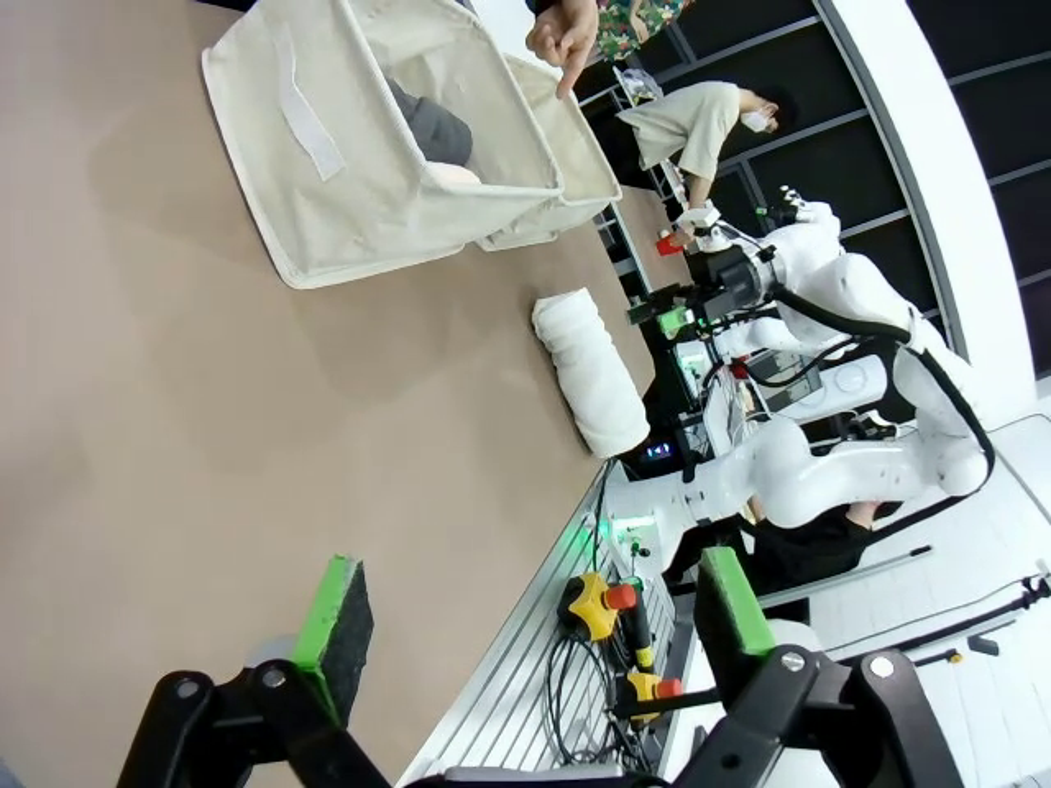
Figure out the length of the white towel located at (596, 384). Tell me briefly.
Roughly 20.7 centimeters.
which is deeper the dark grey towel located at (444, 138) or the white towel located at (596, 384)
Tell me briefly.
I'd go with the white towel.
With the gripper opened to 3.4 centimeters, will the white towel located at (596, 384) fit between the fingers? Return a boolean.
false
